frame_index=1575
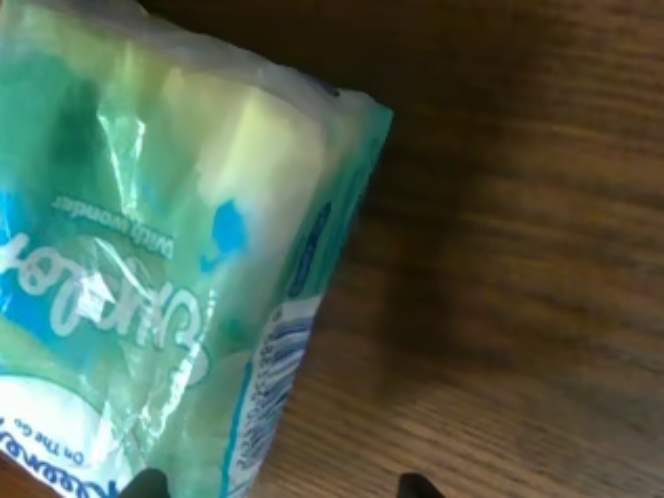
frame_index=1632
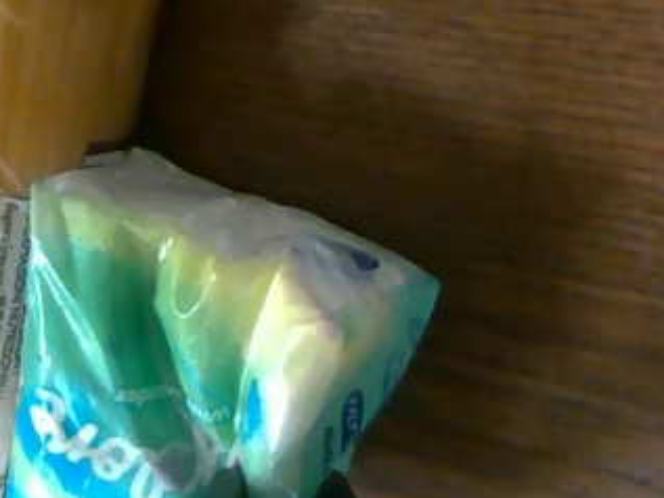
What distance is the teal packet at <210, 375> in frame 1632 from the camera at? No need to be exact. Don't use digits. seventy-eight millimetres
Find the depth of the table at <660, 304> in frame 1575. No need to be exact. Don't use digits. ninety-six millimetres
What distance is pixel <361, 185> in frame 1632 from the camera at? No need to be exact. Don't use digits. ninety-seven millimetres
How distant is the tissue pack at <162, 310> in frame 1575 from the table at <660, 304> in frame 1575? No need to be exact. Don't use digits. sixty-eight millimetres
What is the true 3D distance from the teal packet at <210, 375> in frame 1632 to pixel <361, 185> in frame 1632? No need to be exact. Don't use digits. thirty-five millimetres
